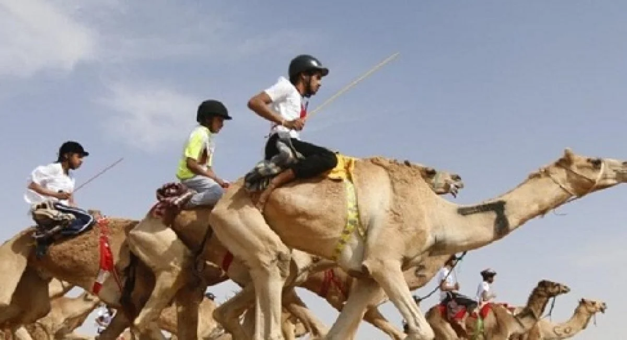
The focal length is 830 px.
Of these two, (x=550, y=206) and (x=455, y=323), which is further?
(x=455, y=323)

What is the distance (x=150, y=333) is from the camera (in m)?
10.3

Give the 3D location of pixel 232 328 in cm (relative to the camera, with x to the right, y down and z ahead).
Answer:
(-96, 188, 982)

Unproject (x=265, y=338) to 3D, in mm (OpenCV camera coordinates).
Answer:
(-463, 1631, 8000)

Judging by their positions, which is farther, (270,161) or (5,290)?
(5,290)

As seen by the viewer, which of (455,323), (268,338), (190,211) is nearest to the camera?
(268,338)

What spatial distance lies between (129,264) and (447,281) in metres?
9.18

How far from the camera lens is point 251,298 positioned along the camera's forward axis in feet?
31.7

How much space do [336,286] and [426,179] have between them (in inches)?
188

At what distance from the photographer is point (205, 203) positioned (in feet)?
32.9

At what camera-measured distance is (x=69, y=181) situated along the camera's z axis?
1118 cm

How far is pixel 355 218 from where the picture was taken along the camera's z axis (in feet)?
27.1

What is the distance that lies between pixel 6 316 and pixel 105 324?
12170 millimetres

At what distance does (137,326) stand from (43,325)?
871 centimetres

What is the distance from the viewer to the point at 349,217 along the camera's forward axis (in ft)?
27.1

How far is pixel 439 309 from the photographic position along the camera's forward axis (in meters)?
17.5

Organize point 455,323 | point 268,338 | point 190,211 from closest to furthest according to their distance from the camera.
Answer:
point 268,338 < point 190,211 < point 455,323

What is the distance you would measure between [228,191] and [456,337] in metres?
9.81

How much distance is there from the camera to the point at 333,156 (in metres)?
8.42

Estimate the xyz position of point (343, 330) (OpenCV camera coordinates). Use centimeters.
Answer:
(30, 162, 836)

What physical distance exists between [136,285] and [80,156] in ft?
6.91

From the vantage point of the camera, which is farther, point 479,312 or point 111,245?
point 479,312

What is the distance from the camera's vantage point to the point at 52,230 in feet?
35.0
